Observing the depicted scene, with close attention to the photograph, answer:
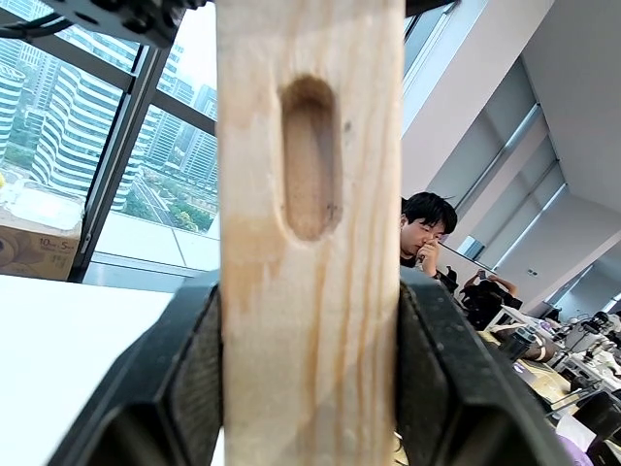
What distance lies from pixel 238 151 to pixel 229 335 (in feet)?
0.14

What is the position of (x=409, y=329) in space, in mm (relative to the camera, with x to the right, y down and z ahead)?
(22, 18, 66)

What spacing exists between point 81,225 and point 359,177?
1.43 meters

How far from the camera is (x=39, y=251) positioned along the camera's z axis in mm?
1047

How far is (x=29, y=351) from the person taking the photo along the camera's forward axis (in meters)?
0.31

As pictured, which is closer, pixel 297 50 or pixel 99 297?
pixel 297 50

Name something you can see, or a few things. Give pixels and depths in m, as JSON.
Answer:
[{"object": "slotted wooden leg", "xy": [310, 292], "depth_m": 0.069}]

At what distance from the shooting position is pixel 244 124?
69mm

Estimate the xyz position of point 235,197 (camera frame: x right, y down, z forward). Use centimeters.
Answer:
(-1.8, -1.3, 6.9)

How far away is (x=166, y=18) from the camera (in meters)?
0.09

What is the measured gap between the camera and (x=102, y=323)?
15.38 inches

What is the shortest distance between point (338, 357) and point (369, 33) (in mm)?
76

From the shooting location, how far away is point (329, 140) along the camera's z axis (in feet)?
0.23

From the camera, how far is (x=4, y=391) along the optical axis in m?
0.27

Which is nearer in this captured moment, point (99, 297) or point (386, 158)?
point (386, 158)

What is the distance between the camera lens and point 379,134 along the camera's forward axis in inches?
2.70

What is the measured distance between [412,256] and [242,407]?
1193 mm
